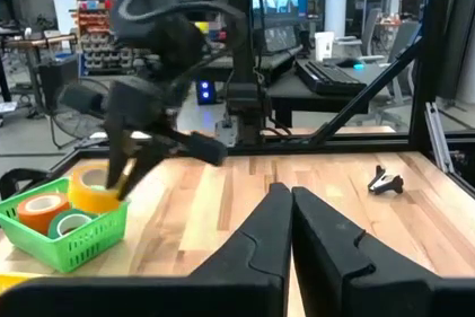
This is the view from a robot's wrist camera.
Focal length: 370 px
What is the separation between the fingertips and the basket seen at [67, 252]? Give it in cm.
40.3

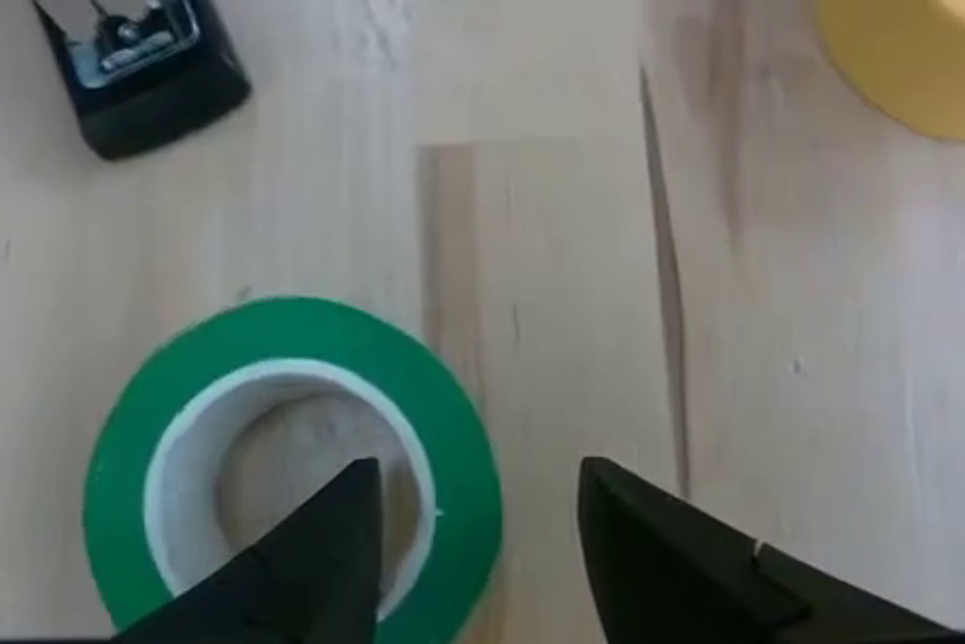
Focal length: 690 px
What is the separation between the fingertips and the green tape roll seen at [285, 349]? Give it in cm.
4.0

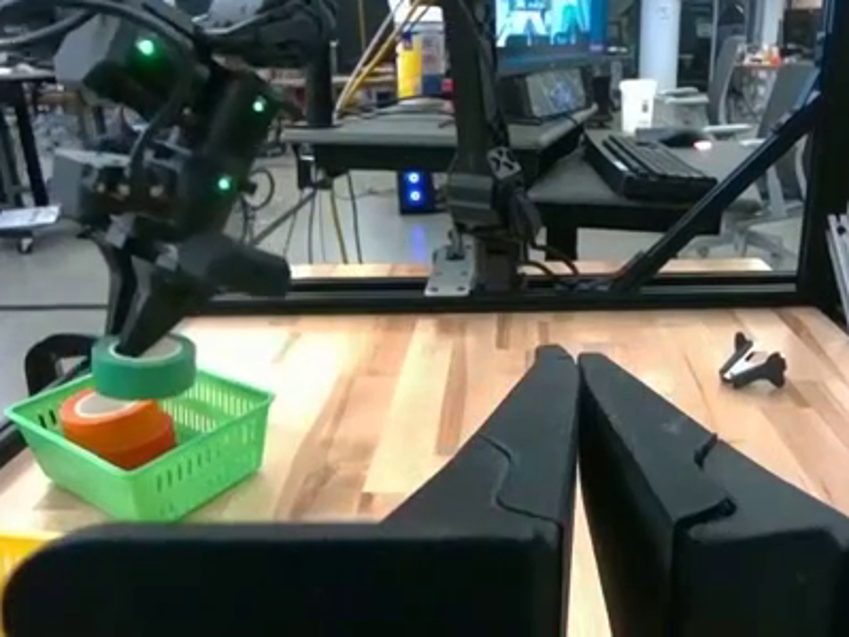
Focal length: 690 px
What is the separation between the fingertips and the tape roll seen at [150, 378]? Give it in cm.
42.8

